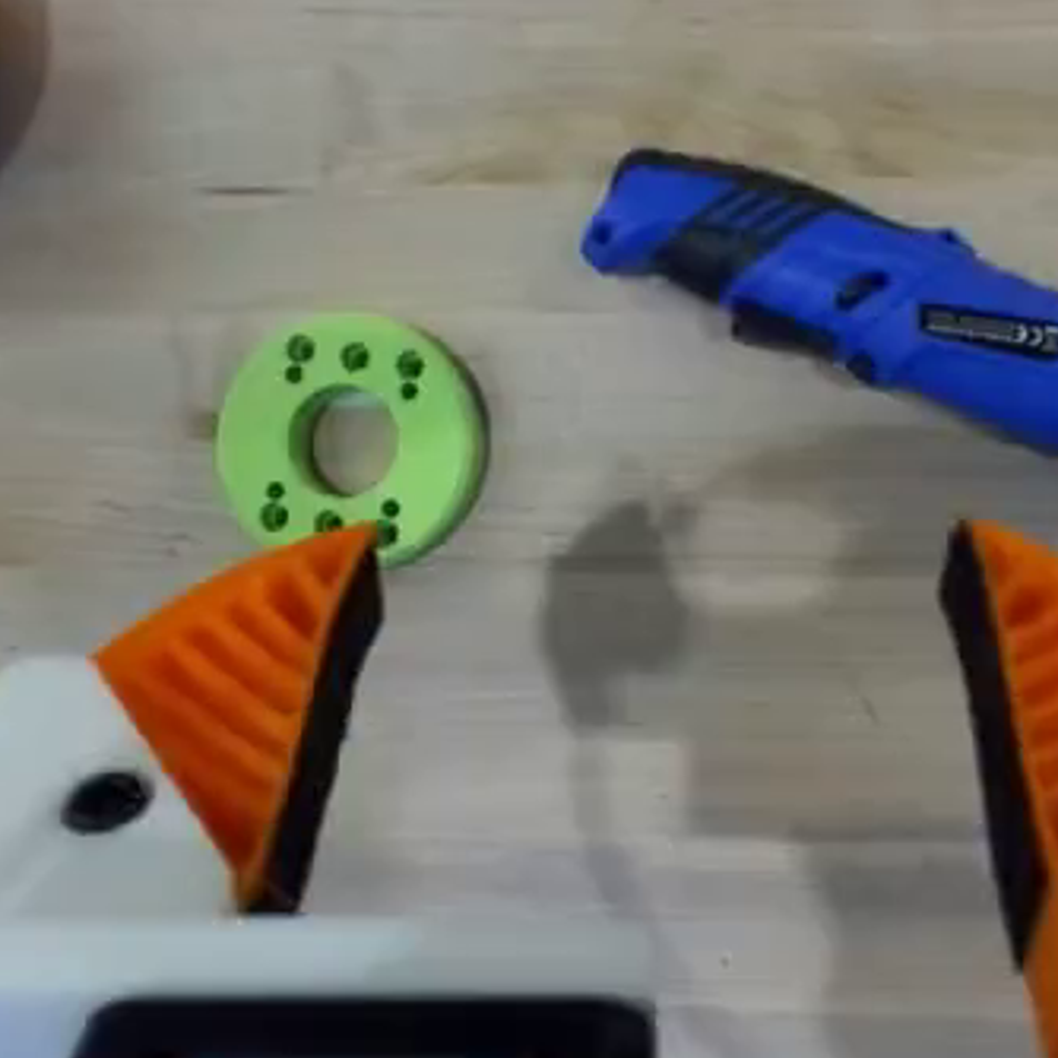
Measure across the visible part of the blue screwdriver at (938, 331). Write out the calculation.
Physical span ≈ 4.8 cm
Endpoints: (916, 393), (969, 247)
Apparent span = sqrt((969 - 916)^2 + (393 - 247)^2) = 155 px
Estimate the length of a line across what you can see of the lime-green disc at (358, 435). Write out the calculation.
Physical span ≈ 9.1 cm
Endpoints: (223, 411), (485, 458)
Apparent span = sqrt((485 - 223)^2 + (458 - 411)^2) = 266 px
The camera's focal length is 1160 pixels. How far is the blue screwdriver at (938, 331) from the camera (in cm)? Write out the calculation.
Depth = focal length * physical span / apparent span = 1160 * 4.8 / 155 = 35.9 cm
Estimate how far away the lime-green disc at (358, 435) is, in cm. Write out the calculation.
Depth = focal length * physical span / apparent span = 1160 * 9.1 / 266 = 39.7 cm
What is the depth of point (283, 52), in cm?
41.9
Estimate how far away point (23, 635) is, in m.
0.417
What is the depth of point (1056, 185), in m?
0.393
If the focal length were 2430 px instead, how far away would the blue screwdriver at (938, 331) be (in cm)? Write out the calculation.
Depth = focal length * physical span / apparent span = 2430 * 4.8 / 155 = 75.3 cm
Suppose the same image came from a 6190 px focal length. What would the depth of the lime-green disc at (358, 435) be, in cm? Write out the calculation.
Depth = focal length * physical span / apparent span = 6190 * 9.1 / 266 = 211.8 cm
